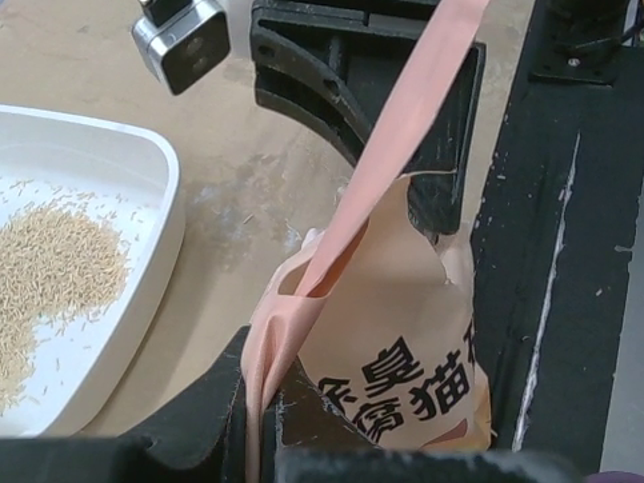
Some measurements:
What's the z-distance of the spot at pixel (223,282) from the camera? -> 0.433 meters.
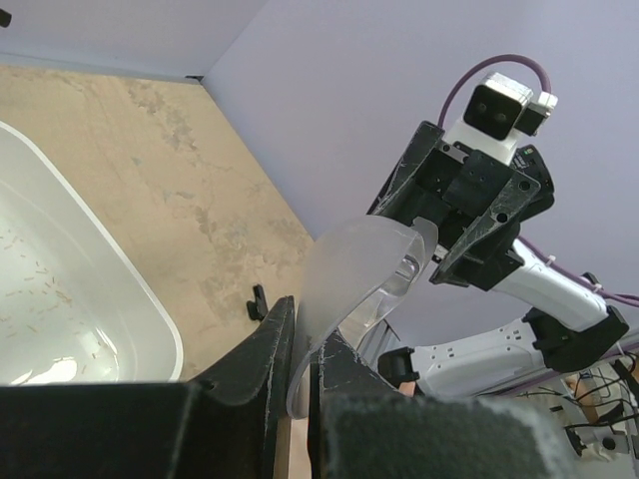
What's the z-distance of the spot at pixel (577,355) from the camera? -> 0.550 meters.
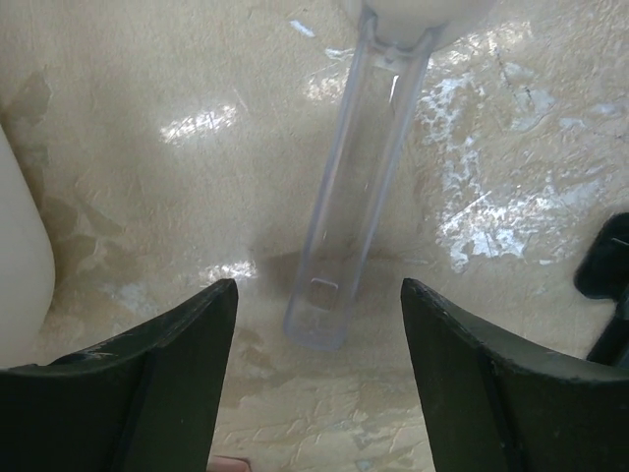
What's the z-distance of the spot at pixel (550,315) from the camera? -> 0.164 meters.
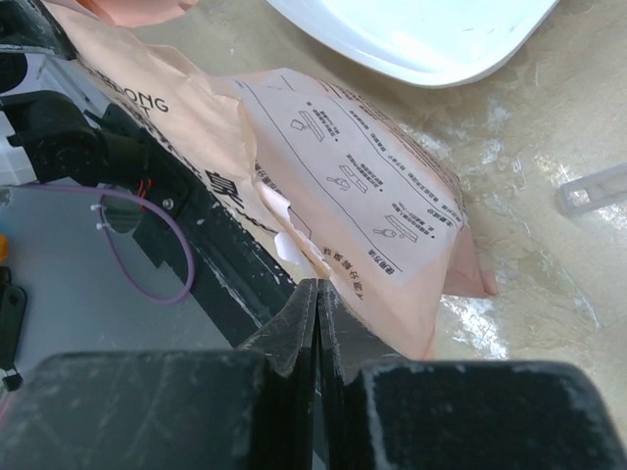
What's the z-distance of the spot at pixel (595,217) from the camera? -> 0.282 meters.
